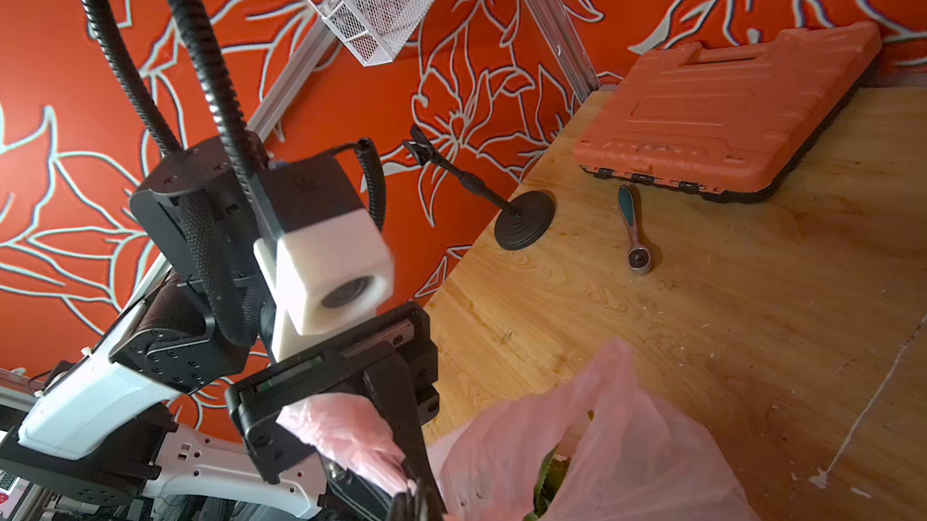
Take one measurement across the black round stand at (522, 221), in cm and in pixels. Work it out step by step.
Physical size ≈ 11.6 cm
Edge pixels: (503, 247), (545, 193)
Size in the image = sqrt((545 - 503)^2 + (247 - 193)^2) = 68 px
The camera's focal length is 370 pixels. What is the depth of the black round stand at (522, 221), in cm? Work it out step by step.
Depth = focal length * physical size / size in the image = 370 * 11.6 / 68 = 63.1 cm
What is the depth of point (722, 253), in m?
0.424
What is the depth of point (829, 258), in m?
0.356
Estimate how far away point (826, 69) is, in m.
0.386
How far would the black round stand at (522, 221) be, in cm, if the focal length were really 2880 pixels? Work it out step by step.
Depth = focal length * physical size / size in the image = 2880 * 11.6 / 68 = 491.3 cm
